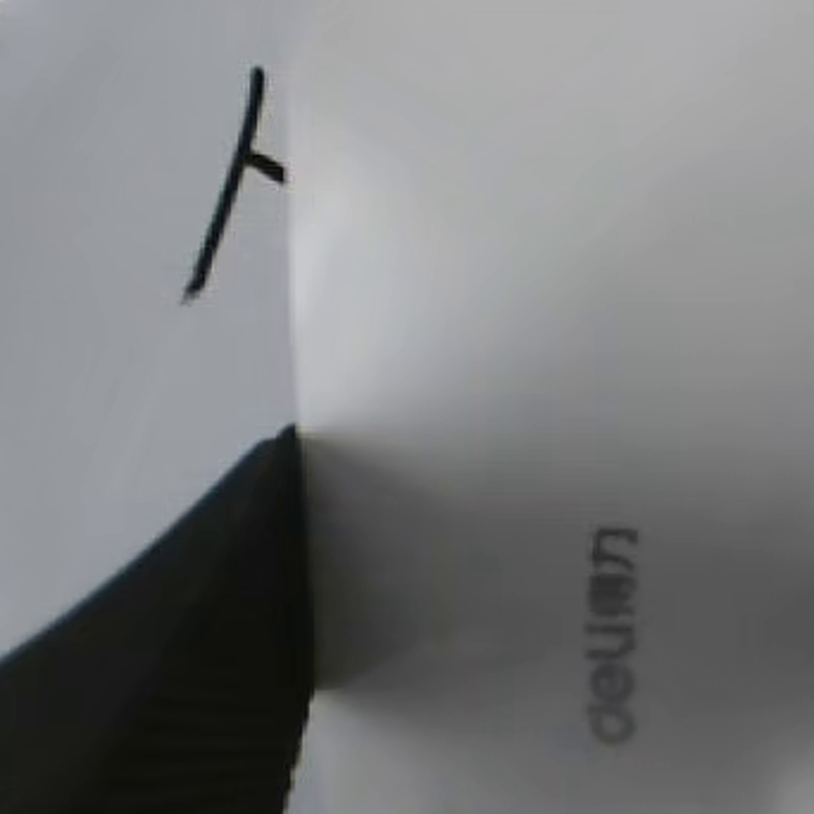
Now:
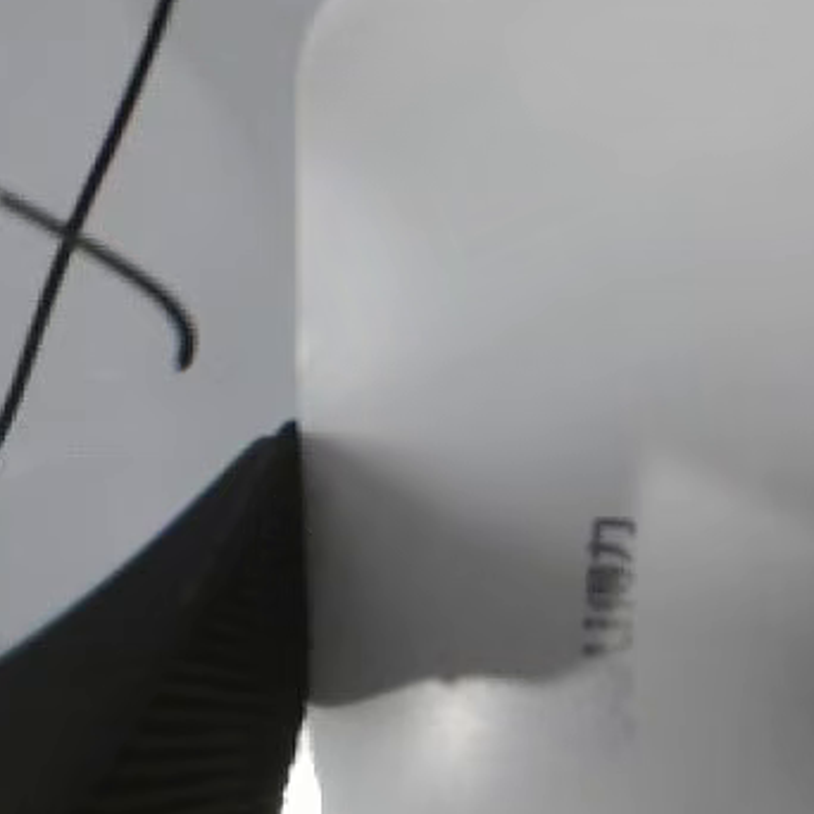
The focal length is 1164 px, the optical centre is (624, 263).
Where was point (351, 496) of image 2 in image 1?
moved
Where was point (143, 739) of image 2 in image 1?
on the gripper
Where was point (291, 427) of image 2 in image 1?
on the gripper
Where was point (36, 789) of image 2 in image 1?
on the gripper
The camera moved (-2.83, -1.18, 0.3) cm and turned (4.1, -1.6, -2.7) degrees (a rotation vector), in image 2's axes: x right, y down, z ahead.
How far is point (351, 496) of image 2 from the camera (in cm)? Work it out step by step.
Match in image 1: it moved, so can't triangulate
Depth ~ 11.4 cm
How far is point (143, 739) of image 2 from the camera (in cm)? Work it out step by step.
Match in image 1: it moves with the camera, so can't triangulate
Depth ~ 7.3 cm
